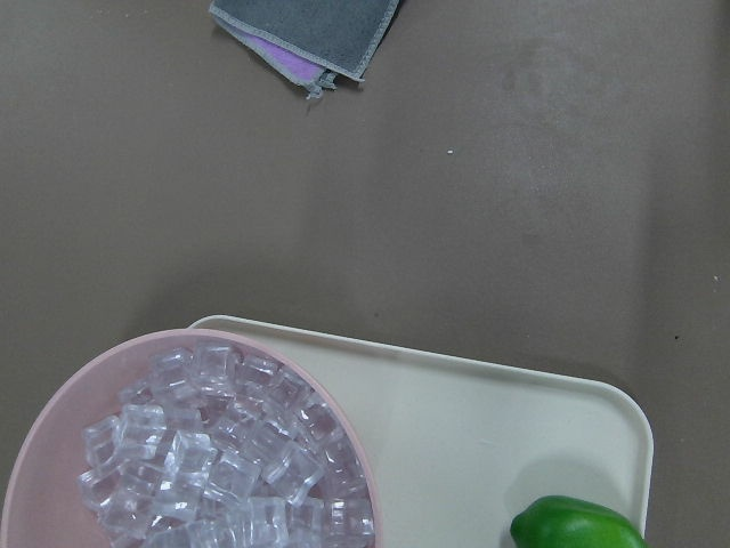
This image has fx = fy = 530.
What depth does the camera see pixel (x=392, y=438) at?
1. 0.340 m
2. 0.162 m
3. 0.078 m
1
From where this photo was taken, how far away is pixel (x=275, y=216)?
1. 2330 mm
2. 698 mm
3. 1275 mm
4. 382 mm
4
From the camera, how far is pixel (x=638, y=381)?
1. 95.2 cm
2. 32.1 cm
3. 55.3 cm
2
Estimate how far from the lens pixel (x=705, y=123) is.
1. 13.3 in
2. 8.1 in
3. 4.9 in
1
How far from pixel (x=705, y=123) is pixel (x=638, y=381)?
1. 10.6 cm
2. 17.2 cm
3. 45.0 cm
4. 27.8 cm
2
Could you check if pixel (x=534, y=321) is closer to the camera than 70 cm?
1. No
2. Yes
2
